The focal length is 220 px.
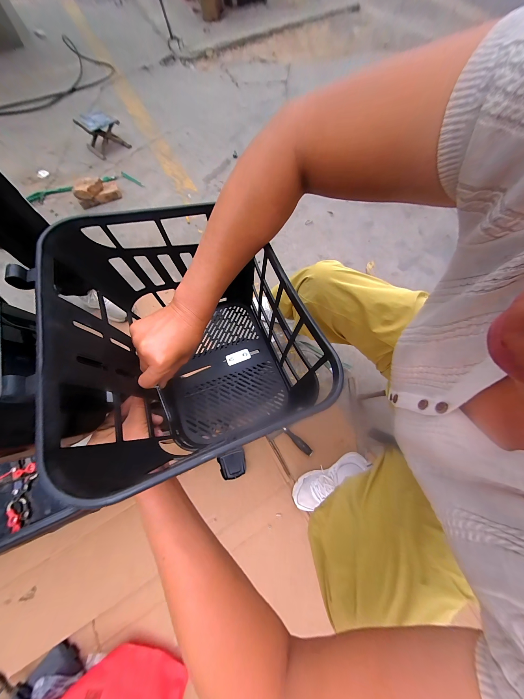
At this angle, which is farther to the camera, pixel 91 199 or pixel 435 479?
pixel 91 199

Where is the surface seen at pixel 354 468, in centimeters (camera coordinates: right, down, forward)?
(28.0, 36.0, 67.2)

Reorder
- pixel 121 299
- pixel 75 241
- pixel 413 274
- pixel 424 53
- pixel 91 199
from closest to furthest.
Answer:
1. pixel 424 53
2. pixel 75 241
3. pixel 121 299
4. pixel 413 274
5. pixel 91 199

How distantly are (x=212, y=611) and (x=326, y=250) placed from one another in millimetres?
1233

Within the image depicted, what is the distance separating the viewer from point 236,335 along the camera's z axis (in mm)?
434

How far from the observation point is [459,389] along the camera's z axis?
216 millimetres

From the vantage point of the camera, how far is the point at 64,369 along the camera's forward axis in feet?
0.642

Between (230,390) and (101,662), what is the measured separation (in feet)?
2.674

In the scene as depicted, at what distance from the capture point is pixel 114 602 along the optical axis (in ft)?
2.043

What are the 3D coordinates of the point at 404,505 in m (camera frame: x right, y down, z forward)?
(0.226, 0.246, 0.351)

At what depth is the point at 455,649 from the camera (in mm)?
153

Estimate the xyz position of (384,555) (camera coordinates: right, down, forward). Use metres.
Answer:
(0.171, 0.289, 0.311)

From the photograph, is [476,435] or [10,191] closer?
[476,435]

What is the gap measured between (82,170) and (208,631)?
2118mm

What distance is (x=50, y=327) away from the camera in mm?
201

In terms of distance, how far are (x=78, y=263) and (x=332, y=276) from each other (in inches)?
16.55

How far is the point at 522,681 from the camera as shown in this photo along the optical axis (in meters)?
0.115

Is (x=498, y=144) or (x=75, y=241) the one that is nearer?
(x=498, y=144)

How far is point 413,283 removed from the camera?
1.025 m

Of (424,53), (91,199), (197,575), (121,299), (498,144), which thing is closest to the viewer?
(498,144)

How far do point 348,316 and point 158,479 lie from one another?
0.450 meters

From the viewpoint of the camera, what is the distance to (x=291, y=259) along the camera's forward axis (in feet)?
3.813

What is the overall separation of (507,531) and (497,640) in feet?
0.200
